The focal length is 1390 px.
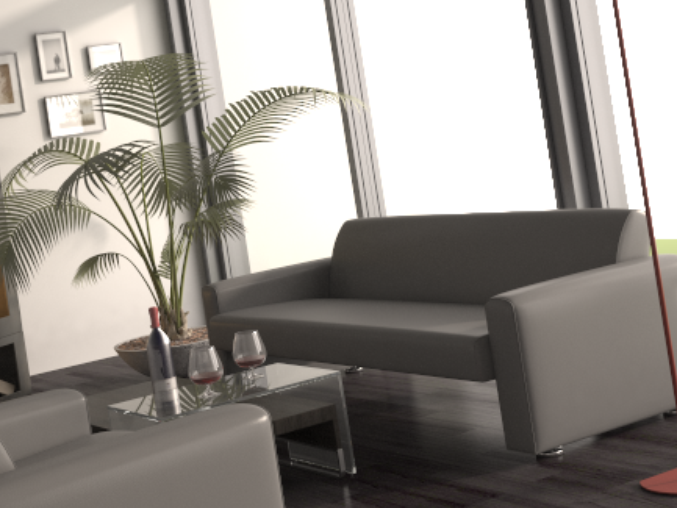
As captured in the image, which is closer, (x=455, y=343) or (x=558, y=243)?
(x=455, y=343)

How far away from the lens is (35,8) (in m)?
7.85

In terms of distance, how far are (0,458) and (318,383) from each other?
1909 millimetres

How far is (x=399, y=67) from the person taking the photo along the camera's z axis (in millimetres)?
9313

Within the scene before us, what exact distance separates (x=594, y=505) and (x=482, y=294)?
1.58 m

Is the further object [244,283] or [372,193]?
[372,193]

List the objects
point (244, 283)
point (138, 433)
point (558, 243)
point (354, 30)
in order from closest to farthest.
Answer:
point (138, 433), point (558, 243), point (244, 283), point (354, 30)

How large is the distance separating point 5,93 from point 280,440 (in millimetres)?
3589

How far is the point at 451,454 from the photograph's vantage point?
4.84m

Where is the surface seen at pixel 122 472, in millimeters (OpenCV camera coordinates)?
(-470, 474, 3043)

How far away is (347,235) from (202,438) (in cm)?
323

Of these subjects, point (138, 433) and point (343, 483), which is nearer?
point (138, 433)

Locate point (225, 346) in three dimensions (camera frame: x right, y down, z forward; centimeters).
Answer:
(-48, 39, 599)

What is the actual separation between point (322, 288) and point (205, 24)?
8.51ft

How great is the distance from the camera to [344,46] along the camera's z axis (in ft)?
23.1

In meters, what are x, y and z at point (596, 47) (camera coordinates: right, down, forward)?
(1.06, -0.86, 5.79)

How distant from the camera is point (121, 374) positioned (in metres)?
7.45

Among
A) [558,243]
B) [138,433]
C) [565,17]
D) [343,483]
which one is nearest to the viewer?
[138,433]

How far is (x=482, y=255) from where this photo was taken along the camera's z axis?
5.55m

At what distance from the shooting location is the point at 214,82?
841 cm

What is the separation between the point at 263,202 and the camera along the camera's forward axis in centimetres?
872

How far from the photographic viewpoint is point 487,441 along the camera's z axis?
494cm

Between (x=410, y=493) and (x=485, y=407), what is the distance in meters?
1.11
